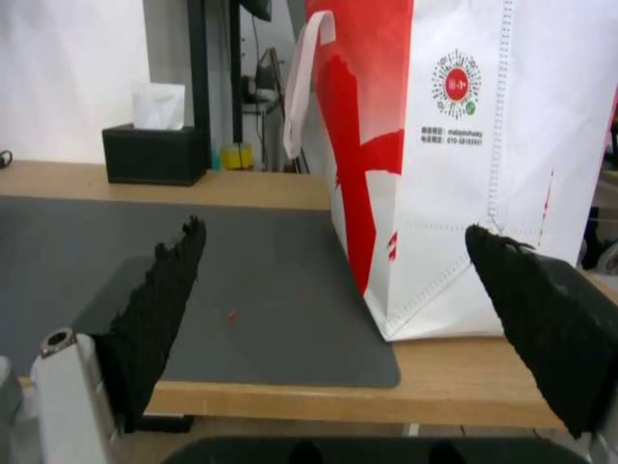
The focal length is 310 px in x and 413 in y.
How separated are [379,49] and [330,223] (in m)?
0.323

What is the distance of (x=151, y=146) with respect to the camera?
2.349ft

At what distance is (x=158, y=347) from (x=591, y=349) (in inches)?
4.31

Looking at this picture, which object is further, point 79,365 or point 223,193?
point 223,193

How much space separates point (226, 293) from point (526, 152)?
0.345m

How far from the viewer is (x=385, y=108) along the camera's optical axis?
29.1 centimetres

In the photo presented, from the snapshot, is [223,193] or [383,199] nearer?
[383,199]

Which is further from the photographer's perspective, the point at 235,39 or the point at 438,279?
the point at 235,39

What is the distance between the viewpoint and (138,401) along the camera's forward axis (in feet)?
0.253

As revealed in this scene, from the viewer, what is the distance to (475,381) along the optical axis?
0.304 m

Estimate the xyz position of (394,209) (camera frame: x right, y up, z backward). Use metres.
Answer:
(0.079, 0.016, -0.299)

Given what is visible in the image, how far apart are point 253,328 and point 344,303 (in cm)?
11.4

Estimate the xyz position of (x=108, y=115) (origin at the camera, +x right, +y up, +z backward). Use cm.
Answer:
(-55.9, 24.1, -85.9)

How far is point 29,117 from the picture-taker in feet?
2.832

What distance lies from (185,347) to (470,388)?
281mm

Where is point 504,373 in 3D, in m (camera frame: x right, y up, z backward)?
(0.194, -0.107, -0.313)

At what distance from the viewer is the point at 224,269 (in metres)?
0.441

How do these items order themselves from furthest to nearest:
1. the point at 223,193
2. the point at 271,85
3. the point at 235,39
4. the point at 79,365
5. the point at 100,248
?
the point at 271,85 → the point at 235,39 → the point at 223,193 → the point at 100,248 → the point at 79,365

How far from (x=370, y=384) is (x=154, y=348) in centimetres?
24.3

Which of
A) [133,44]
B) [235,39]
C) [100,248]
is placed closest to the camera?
[100,248]

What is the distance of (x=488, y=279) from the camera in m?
0.108

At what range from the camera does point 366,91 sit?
302mm

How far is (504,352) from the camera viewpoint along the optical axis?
0.334 m
